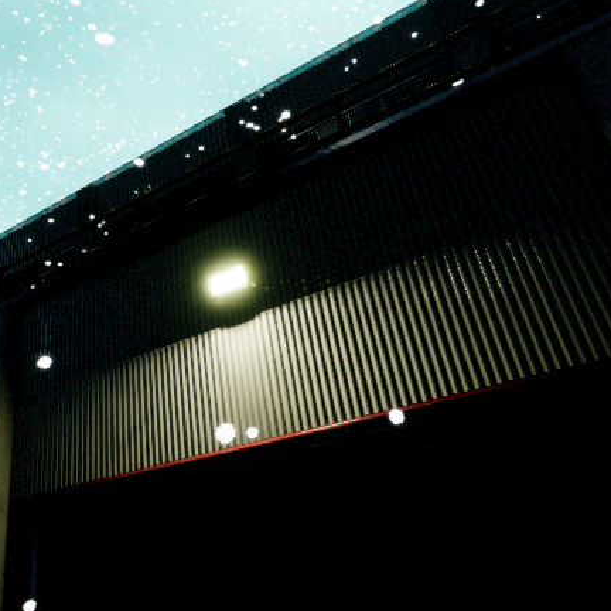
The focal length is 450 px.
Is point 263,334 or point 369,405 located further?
point 263,334

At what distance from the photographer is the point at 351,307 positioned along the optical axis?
4.13 m

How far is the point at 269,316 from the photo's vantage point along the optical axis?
4509 mm

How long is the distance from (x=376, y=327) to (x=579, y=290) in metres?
1.57

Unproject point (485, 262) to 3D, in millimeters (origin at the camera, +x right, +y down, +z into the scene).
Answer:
(1474, -358, 3666)

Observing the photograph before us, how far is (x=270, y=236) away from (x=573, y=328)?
112 inches

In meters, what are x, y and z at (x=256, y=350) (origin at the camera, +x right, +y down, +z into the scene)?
(-0.48, 0.43, 4.49)

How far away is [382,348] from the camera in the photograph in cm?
392

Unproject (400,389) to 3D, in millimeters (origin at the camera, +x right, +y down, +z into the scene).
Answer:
(784, 681, 3778)

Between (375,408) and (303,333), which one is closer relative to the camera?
(375,408)

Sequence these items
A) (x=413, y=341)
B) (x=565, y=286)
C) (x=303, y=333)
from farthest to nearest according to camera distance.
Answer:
(x=303, y=333), (x=413, y=341), (x=565, y=286)

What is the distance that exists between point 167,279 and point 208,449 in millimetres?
1954

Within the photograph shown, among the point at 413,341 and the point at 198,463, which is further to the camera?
the point at 198,463

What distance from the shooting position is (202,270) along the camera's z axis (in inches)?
198

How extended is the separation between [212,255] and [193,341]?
37.9 inches

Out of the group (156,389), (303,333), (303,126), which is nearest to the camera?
(303,333)

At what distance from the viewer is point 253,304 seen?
4.62 metres

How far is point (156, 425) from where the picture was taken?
4862 mm

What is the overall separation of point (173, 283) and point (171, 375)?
40.8 inches

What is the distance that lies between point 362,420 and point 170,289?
105 inches

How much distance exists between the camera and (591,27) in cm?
337

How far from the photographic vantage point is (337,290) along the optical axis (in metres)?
4.23

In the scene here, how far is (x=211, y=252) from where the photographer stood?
5.03 m
